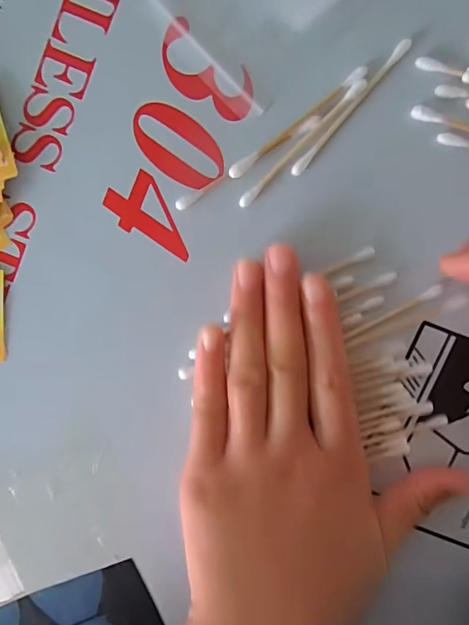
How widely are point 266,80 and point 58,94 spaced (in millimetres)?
91

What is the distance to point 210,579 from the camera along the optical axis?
0.166 meters

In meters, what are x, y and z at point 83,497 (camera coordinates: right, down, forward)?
(-0.073, 0.089, 0.210)

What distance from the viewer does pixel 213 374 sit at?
185 mm

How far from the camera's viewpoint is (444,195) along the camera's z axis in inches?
7.46

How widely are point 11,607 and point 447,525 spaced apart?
0.215 meters

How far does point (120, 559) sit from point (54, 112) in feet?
0.690

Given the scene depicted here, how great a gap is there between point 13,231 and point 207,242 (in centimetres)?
8.8

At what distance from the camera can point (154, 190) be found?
19.4 centimetres

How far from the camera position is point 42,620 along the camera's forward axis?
0.706 ft

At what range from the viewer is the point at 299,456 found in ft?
0.581

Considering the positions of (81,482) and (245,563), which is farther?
(81,482)

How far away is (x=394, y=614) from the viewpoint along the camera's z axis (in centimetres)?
23.3

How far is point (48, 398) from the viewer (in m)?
0.203

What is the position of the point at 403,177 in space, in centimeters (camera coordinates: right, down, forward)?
(7.3, -5.9, 18.9)

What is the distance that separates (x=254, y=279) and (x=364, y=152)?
73 millimetres

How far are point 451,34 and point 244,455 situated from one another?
7.68 inches

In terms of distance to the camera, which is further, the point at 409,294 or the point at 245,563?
the point at 409,294

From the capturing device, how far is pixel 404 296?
0.631 feet

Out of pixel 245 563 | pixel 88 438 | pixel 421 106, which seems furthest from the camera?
pixel 88 438

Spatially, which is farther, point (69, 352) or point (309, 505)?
point (69, 352)

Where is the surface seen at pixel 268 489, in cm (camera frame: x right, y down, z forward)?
(1.3, 7.0, 17.2)

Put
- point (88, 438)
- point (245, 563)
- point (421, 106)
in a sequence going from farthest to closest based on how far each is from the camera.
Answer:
point (88, 438) > point (421, 106) > point (245, 563)
